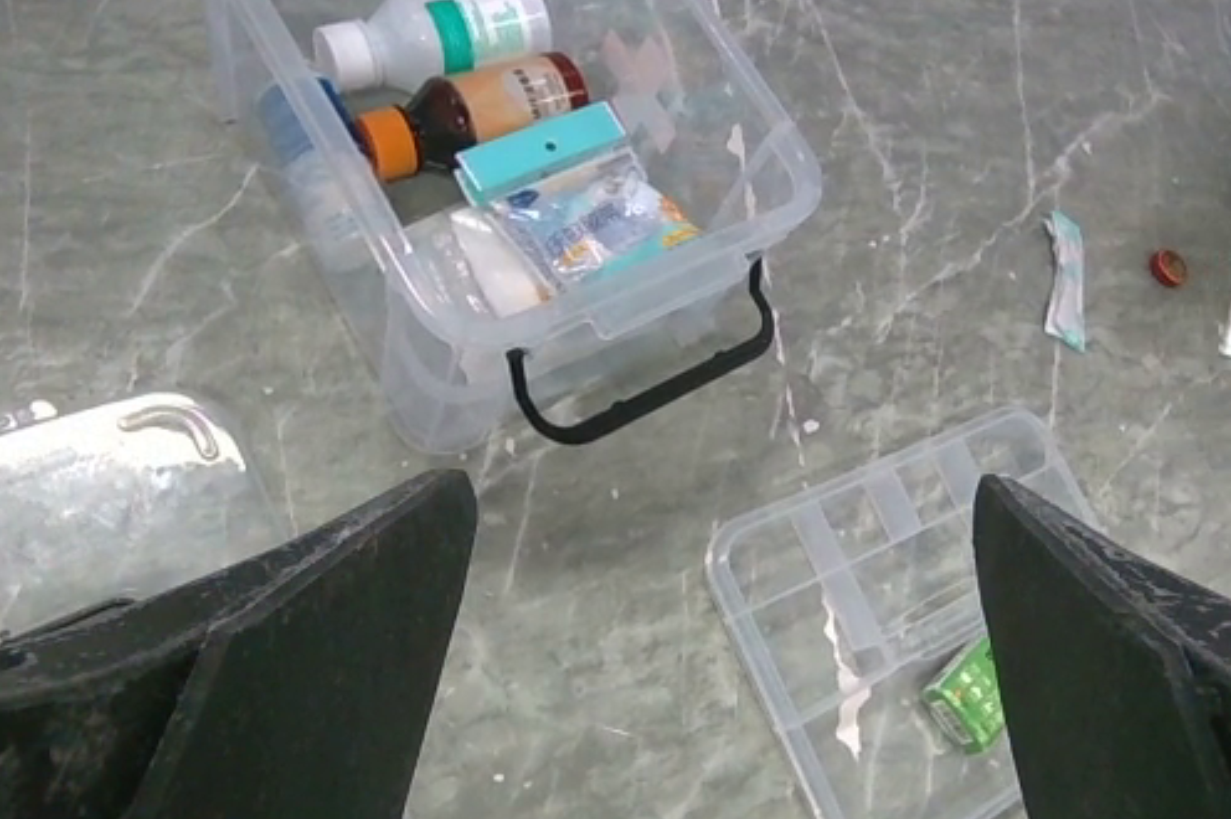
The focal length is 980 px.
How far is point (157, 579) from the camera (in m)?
0.34
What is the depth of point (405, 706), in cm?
12.4
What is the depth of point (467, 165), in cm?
40.9
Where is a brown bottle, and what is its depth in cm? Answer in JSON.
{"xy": [460, 110], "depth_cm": 41.3}
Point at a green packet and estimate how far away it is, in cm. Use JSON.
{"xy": [964, 693], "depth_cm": 42.7}
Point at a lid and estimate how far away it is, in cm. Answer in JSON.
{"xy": [346, 58], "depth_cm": 41.2}
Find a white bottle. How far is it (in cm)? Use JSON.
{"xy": [428, 33], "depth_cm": 42.5}
